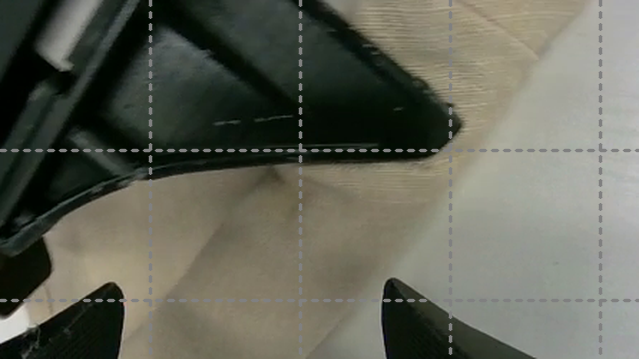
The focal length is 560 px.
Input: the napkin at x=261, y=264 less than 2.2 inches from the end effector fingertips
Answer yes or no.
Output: Yes.
